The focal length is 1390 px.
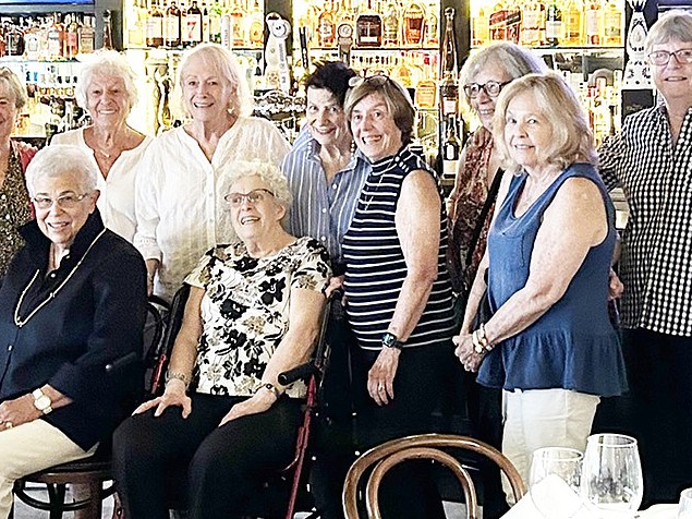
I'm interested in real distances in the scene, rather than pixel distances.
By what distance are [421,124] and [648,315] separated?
331 cm

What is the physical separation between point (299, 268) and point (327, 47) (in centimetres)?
327

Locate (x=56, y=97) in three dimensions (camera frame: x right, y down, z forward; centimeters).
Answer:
(-145, -81, 693)

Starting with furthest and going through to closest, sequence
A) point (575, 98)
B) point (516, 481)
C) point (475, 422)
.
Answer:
point (475, 422) > point (575, 98) > point (516, 481)

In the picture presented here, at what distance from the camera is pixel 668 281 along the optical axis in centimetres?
379

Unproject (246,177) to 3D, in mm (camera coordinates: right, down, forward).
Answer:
(-281, -234, 3950)

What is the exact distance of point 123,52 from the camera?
22.6 ft

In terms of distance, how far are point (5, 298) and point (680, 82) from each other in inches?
77.8

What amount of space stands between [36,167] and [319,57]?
327 centimetres

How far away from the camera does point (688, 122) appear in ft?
12.5

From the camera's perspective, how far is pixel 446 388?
12.9 ft

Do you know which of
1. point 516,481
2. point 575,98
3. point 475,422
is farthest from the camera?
point 475,422

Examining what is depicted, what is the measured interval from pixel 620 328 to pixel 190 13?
3.63 meters

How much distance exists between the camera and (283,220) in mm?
4203

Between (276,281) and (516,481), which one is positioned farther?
(276,281)

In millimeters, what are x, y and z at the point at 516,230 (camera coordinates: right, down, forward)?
(418, -71, 3449)

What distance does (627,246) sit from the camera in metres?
3.92

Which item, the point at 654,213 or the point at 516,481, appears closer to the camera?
the point at 516,481

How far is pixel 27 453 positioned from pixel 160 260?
0.89 m

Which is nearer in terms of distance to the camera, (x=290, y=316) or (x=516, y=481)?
(x=516, y=481)

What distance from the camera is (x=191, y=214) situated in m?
4.29

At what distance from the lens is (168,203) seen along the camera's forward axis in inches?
170

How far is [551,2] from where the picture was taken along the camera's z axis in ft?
22.9
